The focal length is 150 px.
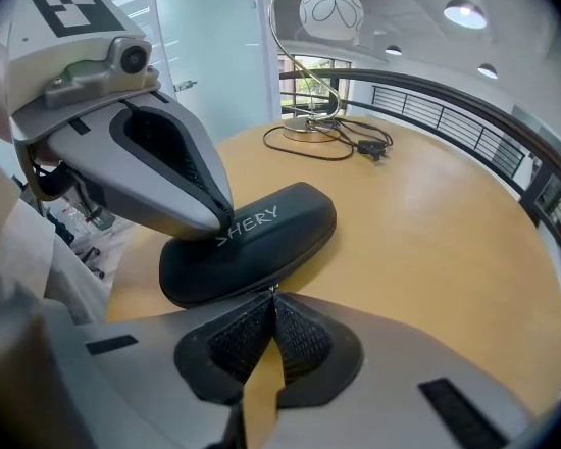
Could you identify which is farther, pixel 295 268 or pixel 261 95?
pixel 261 95

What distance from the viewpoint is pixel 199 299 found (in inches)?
3.37

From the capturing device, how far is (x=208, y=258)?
8.9 centimetres

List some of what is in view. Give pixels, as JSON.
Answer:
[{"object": "black glasses case", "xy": [250, 242]}, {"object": "round wooden table", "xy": [435, 231]}]

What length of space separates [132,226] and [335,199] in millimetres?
308

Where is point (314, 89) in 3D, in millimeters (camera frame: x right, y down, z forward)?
(988, -3683, 3332)

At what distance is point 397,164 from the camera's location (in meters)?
0.255

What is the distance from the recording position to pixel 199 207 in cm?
6.8

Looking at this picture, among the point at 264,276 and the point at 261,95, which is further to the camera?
the point at 261,95

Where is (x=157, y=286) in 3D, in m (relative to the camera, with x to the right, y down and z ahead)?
(-0.126, 0.066, 0.128)

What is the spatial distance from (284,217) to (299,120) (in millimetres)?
382

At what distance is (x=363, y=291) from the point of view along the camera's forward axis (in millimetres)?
122

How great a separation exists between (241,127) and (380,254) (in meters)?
1.775

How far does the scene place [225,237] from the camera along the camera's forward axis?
95mm

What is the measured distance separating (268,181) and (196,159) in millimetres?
160

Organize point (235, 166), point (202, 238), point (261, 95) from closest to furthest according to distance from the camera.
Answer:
1. point (202, 238)
2. point (235, 166)
3. point (261, 95)

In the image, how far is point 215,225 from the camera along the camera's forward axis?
2.95 inches

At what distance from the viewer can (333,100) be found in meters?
0.968
